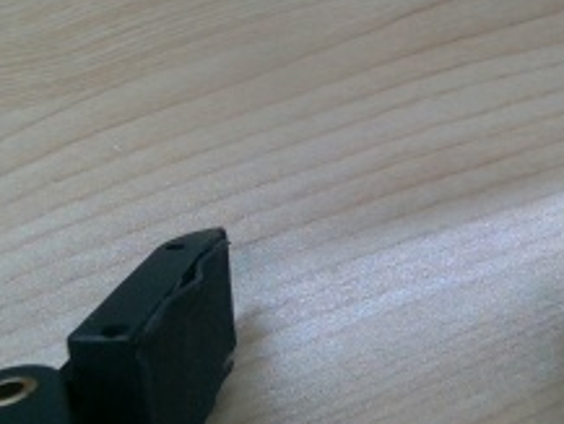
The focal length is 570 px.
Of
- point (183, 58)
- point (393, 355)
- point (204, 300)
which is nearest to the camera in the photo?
point (204, 300)

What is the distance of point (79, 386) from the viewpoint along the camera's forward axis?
0.066 metres

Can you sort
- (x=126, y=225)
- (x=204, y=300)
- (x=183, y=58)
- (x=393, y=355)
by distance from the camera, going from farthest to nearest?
(x=183, y=58)
(x=126, y=225)
(x=393, y=355)
(x=204, y=300)

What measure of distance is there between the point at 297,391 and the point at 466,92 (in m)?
0.080

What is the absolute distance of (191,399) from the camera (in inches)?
3.00

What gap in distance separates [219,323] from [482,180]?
0.217 ft

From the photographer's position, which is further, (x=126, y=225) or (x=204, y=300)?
(x=126, y=225)

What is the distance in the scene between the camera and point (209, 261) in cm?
8.4

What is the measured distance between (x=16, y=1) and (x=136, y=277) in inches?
4.76

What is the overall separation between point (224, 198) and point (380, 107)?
1.66 inches

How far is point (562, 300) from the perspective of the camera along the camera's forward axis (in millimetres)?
102

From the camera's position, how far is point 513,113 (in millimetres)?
127

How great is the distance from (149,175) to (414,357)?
7.0 centimetres

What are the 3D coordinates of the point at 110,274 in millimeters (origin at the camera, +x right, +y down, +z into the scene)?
(-34, 13, 118)

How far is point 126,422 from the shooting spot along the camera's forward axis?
66 millimetres

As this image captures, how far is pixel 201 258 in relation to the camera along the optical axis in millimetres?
83

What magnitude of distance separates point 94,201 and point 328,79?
6.0 centimetres

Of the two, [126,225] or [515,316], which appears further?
[126,225]

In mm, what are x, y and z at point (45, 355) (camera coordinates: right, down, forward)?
(-43, 27, 111)

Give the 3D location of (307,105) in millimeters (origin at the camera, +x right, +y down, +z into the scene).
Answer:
(7, -25, 135)

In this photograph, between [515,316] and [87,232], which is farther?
[87,232]

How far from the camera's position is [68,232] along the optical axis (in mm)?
124

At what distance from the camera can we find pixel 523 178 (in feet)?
0.385
